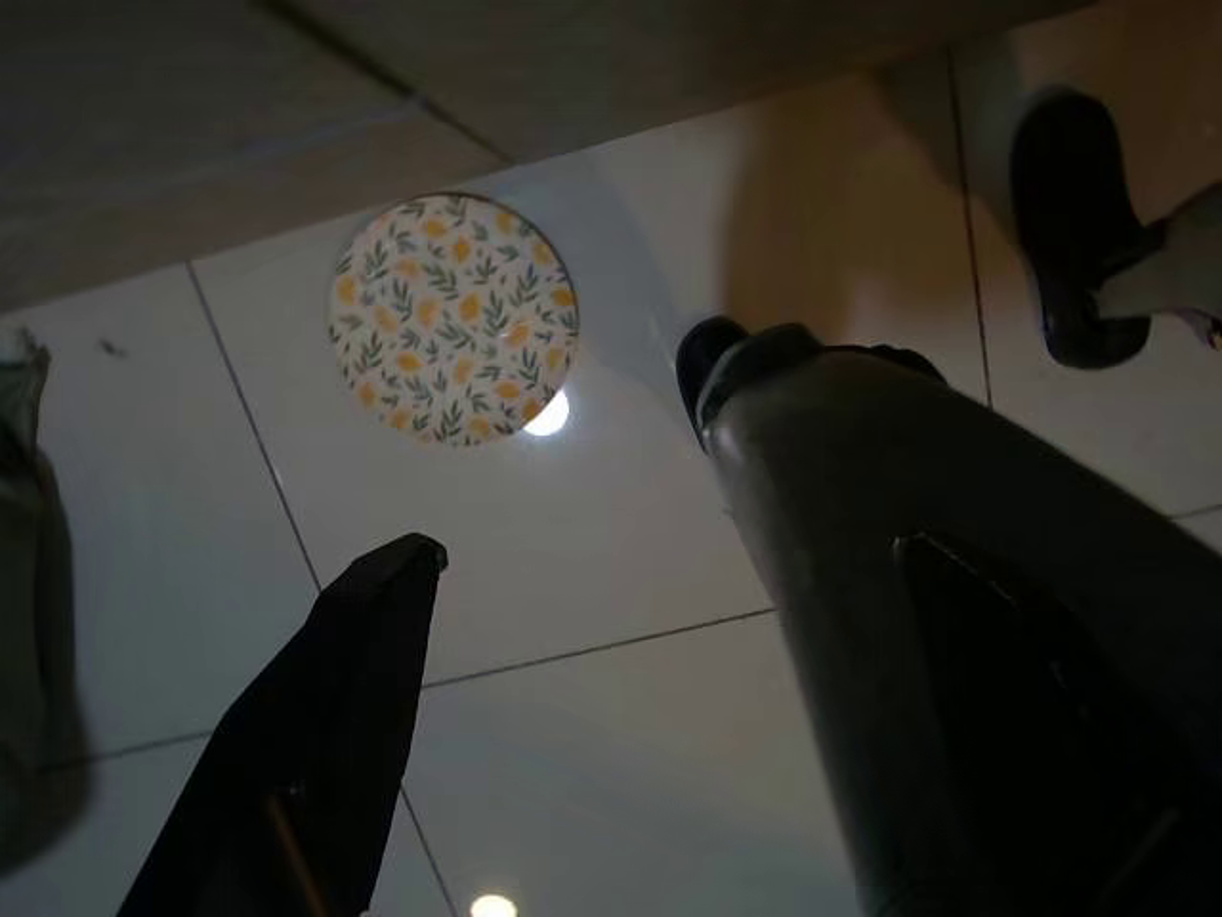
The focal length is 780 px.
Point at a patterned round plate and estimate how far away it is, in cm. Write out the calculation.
Pixel: (451, 325)
Opposite edges: (339, 358), (570, 280)
Size in the image = √((570 - 339)² + (358 - 280)²) = 244 px
Physical size ≈ 19.5 cm
Depth = focal length · physical size / size in the image = 780 · 19.5 / 244 = 62.3 cm
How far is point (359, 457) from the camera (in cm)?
64.2
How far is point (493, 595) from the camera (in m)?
0.679
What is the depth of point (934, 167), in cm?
57.4
